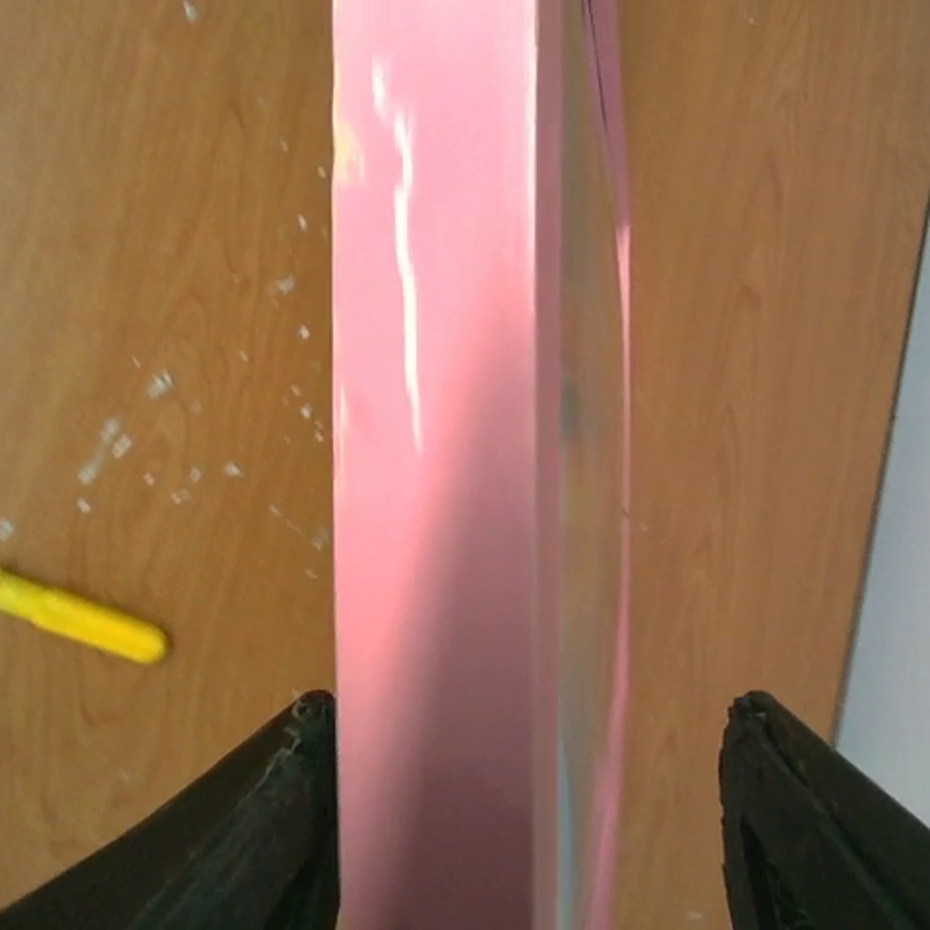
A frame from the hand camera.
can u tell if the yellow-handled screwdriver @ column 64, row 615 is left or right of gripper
Left
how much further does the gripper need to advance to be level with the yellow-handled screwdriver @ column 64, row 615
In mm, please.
192 mm
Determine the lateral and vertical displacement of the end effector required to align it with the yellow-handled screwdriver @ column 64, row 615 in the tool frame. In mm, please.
Left: 209 mm, down: 142 mm
